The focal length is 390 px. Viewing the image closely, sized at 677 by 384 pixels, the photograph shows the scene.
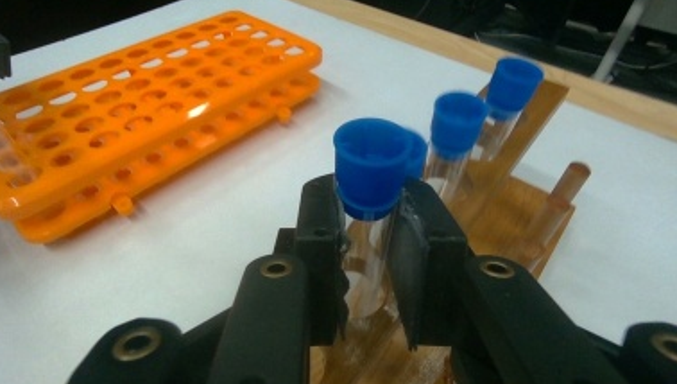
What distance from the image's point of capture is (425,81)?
1.210 ft

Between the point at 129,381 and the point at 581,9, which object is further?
the point at 581,9

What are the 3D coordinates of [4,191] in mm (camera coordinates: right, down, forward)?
(-177, 0, 198)

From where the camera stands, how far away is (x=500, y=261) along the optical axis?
0.242 feet

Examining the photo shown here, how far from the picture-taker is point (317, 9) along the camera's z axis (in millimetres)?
532

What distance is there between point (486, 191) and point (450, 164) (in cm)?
3.6

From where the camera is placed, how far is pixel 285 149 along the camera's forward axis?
299 millimetres

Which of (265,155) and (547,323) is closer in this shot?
(547,323)

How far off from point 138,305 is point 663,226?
320 millimetres

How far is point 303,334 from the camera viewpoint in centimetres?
5.5

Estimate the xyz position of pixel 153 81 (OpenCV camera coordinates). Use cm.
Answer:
(-13.5, -8.0, 27.6)

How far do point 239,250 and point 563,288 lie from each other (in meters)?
0.19

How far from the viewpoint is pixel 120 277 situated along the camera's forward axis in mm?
220

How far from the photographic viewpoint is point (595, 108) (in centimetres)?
37.7

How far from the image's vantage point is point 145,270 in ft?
0.73

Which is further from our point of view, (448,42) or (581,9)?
(581,9)

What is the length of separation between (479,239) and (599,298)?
70 mm

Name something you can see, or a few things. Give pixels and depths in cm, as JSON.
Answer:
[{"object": "blue cap", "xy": [371, 165], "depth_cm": 7.2}, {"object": "tube", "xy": [368, 216], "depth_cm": 8.2}]
